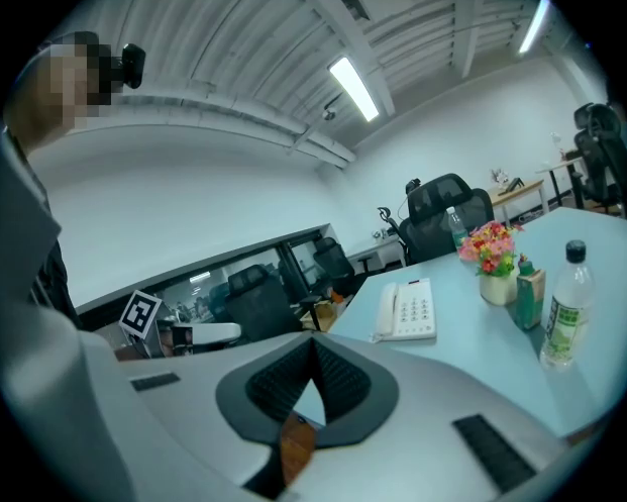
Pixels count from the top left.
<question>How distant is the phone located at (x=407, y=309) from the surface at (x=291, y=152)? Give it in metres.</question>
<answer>about 2.15m</answer>
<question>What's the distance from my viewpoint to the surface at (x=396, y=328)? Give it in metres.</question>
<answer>about 0.35m</answer>
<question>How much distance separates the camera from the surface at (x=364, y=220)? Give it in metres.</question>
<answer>about 2.95m</answer>
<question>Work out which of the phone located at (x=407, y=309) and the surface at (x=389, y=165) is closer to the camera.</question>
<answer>the phone located at (x=407, y=309)</answer>
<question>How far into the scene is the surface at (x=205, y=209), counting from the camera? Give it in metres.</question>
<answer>about 1.33m</answer>
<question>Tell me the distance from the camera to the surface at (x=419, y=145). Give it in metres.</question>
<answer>about 2.06m</answer>
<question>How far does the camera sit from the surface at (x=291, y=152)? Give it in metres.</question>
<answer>about 1.82m</answer>
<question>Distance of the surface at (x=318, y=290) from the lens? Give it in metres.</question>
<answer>about 2.30m</answer>
